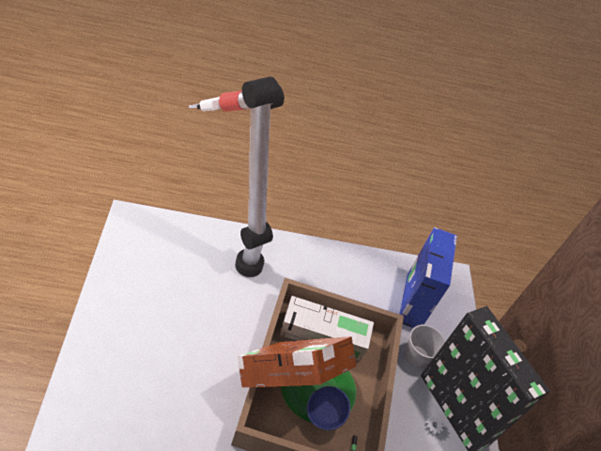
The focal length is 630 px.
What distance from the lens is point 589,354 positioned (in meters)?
1.500

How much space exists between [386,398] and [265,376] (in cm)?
28.5

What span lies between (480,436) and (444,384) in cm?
13.2

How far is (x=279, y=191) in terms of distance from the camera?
284.4 centimetres

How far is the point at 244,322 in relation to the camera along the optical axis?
1494 mm

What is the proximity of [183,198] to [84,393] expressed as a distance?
57.68 inches

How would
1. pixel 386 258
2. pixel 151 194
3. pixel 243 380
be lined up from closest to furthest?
1. pixel 243 380
2. pixel 386 258
3. pixel 151 194

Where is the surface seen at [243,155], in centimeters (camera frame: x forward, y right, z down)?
(294.7, -26.6, -32.7)

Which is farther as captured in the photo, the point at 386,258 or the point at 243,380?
the point at 386,258

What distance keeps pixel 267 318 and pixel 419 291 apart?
1.207ft

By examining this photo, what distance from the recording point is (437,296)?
148.2cm

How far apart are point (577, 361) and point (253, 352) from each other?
813 mm

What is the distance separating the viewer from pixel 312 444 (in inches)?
52.39

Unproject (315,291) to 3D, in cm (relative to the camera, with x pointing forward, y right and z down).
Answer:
(150.5, 3.7, 15.8)

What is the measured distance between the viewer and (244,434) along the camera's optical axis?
1245mm

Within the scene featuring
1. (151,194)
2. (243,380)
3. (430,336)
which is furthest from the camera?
(151,194)

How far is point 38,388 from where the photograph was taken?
2.029m

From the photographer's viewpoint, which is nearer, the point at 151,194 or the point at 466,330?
the point at 466,330

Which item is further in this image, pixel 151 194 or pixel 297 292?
pixel 151 194

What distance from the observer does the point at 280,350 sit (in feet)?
4.175

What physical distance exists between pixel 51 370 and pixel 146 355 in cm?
86.4

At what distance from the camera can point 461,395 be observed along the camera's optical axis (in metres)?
1.376

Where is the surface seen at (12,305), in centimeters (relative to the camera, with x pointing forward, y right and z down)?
(219.9, -100.4, 28.0)
